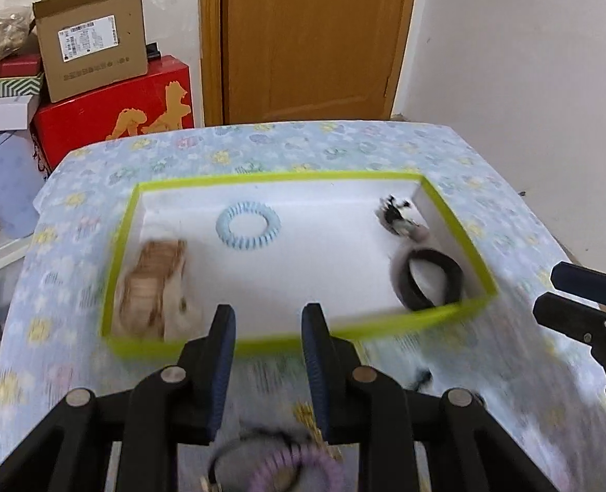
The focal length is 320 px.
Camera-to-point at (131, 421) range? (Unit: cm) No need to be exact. About 6 cm
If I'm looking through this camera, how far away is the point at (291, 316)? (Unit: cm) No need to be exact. About 22 cm
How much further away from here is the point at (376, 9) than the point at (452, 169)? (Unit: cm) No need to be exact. About 57 cm
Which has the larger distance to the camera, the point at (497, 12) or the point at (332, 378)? The point at (497, 12)
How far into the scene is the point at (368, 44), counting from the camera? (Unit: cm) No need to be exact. About 107 cm
